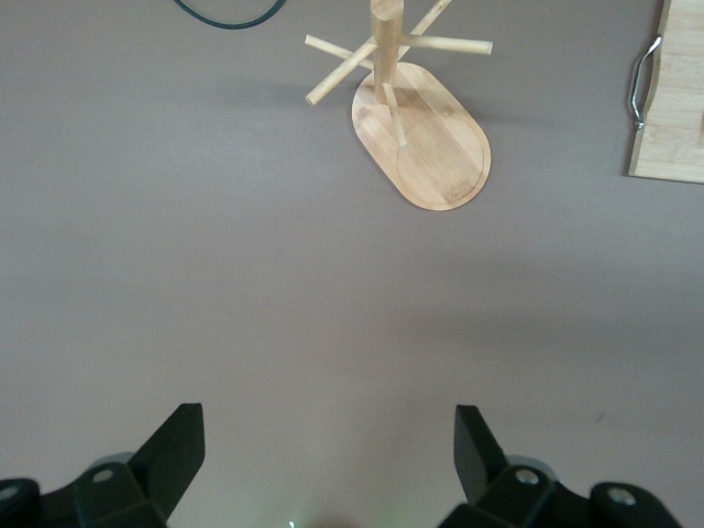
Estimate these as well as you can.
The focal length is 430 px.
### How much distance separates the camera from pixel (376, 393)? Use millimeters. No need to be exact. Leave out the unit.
658

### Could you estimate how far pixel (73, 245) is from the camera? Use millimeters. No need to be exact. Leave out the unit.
646

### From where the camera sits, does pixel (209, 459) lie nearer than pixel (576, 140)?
No.

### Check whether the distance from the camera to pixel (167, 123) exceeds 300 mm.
Yes.

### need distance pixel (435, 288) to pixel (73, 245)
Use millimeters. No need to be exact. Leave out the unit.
552

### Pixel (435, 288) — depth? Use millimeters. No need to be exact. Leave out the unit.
627

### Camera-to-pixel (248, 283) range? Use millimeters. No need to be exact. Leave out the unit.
641

